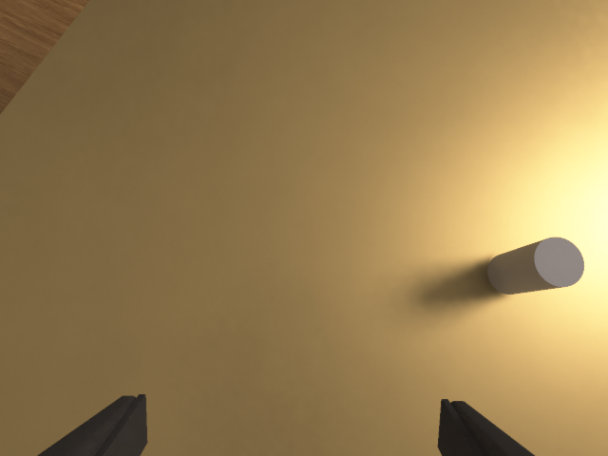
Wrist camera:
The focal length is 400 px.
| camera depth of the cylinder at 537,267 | 10 inches. |
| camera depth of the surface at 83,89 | 13 inches. |
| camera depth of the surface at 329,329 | 11 inches. |
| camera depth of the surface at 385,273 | 12 inches. |
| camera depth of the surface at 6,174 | 12 inches. |
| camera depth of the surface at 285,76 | 13 inches. |
